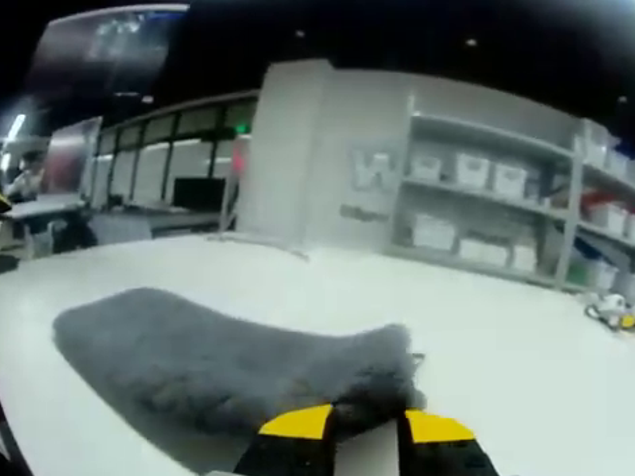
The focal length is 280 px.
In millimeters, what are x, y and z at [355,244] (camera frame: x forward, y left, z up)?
(2900, -383, -68)

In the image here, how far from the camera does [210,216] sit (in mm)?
2863

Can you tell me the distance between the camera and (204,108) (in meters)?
3.95

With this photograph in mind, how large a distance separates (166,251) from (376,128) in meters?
2.59

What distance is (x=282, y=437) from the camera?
0.07 metres

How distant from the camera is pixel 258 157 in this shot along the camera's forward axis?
2.99 meters

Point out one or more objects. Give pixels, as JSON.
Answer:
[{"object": "towel", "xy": [206, 355]}]

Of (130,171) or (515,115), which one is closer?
(515,115)

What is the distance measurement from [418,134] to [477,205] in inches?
36.03

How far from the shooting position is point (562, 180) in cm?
215.8

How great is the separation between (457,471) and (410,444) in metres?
0.02

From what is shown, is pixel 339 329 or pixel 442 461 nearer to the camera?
pixel 442 461

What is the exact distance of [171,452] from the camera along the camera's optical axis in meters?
0.13

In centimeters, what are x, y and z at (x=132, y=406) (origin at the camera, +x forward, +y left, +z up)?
(15.1, 14.2, -11.3)

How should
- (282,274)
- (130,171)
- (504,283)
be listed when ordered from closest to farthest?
(282,274), (504,283), (130,171)

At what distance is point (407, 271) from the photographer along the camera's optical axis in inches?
33.98

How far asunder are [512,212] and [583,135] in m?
1.13

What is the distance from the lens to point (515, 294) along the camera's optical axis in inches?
28.84
